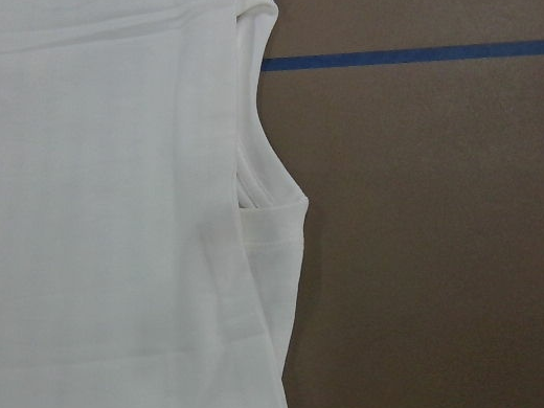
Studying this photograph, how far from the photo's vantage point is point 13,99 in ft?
1.184

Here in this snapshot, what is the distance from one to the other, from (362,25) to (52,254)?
0.824ft

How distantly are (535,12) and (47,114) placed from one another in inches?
13.09

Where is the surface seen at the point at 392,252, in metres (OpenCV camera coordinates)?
(0.067, 0.027, 0.268)

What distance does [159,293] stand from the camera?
11.40 inches

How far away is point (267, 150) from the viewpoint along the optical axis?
30.5 centimetres

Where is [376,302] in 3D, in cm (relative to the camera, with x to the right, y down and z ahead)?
(5.6, 5.4, 26.1)

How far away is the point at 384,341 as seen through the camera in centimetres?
25.4

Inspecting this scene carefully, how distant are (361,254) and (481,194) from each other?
0.075 m

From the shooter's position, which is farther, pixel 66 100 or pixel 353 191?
pixel 66 100

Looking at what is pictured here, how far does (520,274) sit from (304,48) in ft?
0.631

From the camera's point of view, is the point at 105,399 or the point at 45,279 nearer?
the point at 105,399

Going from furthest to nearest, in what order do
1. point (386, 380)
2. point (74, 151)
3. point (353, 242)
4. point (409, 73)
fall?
point (74, 151) → point (409, 73) → point (353, 242) → point (386, 380)

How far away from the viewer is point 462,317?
0.249 meters

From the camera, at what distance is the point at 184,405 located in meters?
0.265

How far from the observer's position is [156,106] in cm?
33.0

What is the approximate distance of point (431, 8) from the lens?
312mm

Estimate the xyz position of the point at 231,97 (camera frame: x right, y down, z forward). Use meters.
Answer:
(-0.026, -0.070, 0.318)

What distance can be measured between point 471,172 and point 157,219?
0.190m

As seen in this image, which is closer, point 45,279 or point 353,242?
point 353,242

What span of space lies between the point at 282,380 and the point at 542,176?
18.0 centimetres

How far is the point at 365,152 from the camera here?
290 millimetres

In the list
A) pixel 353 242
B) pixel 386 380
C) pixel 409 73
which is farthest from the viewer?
pixel 409 73
